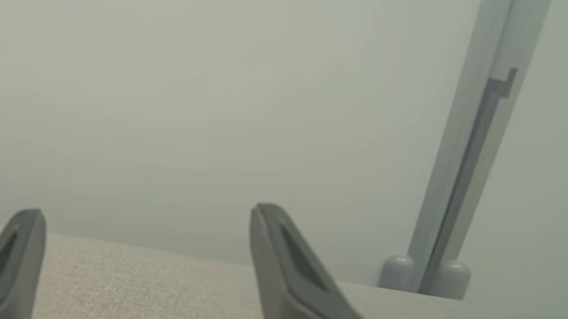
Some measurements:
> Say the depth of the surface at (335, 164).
68.0 cm
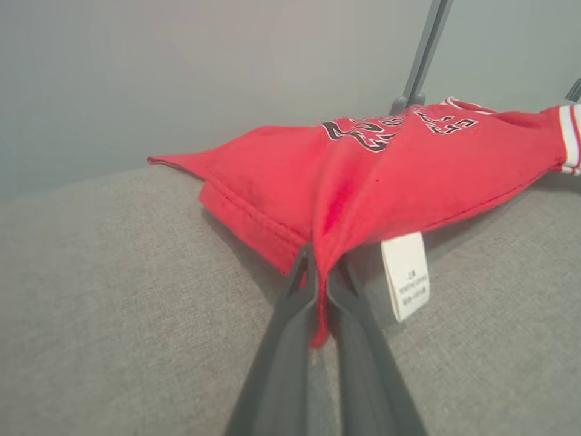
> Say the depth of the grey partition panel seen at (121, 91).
40.3 cm
